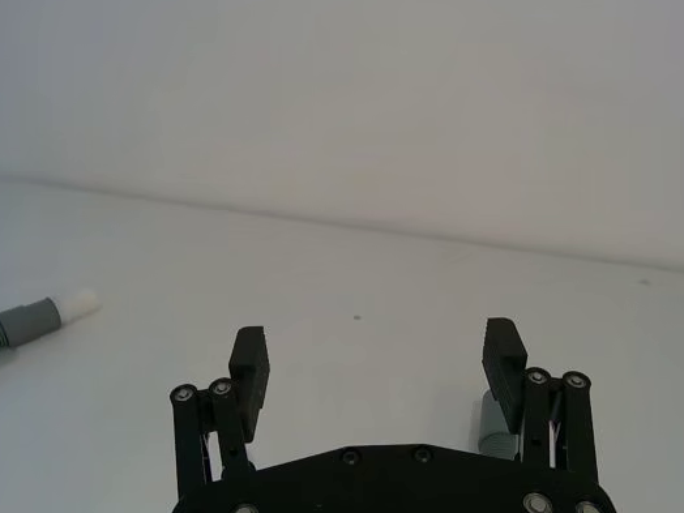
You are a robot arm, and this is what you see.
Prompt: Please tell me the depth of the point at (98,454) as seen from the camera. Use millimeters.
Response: It's roughly 297 mm from the lens.

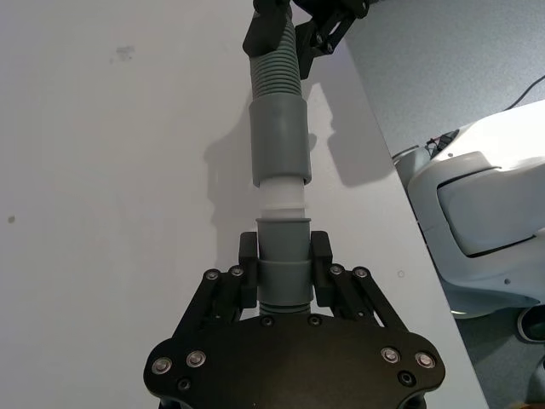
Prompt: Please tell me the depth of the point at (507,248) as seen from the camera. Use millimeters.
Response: It's roughly 638 mm from the lens.

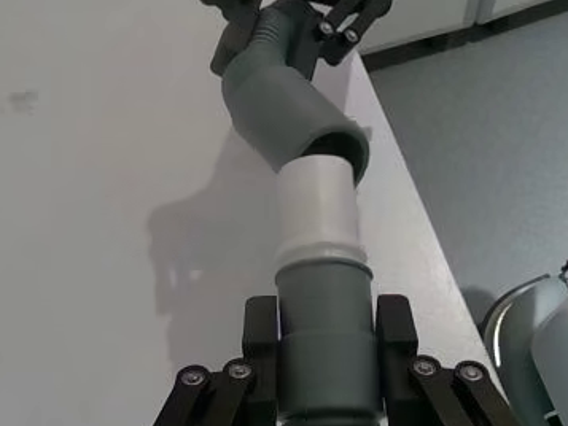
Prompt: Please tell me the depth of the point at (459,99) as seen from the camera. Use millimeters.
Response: It's roughly 1259 mm from the lens.

